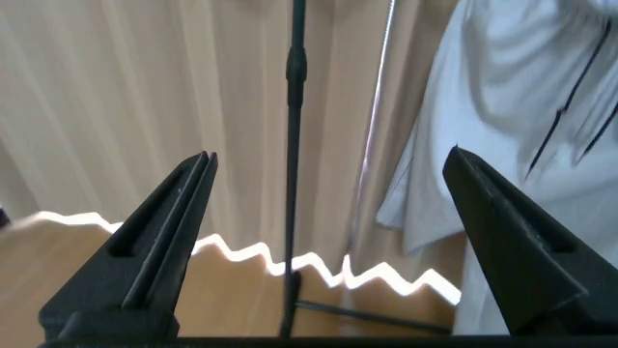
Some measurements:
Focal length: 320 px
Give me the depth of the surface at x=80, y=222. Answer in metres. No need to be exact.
1.34 metres
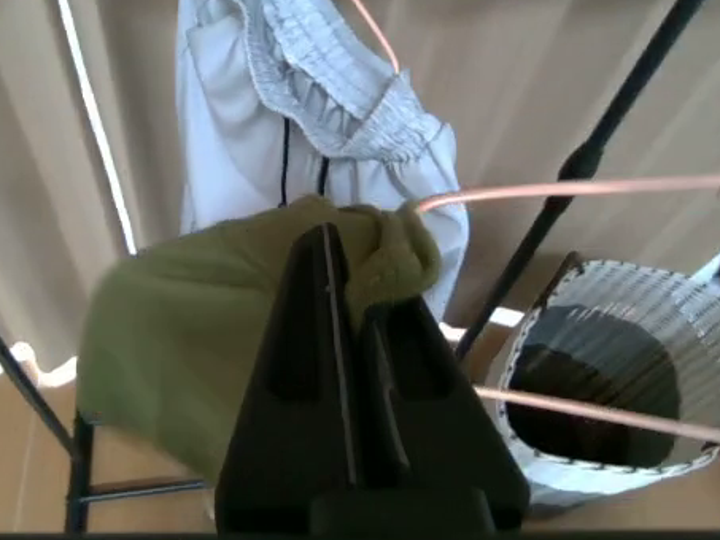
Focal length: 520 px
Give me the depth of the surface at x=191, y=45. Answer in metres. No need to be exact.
0.54 metres
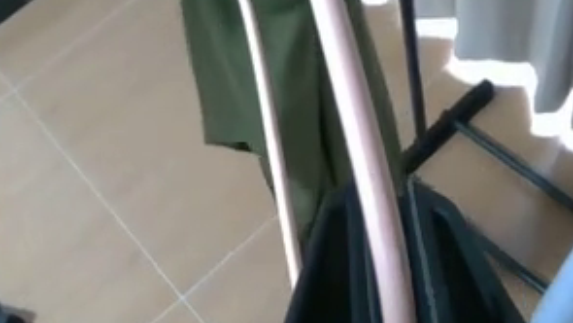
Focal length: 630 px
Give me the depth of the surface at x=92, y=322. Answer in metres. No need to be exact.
1.26 metres
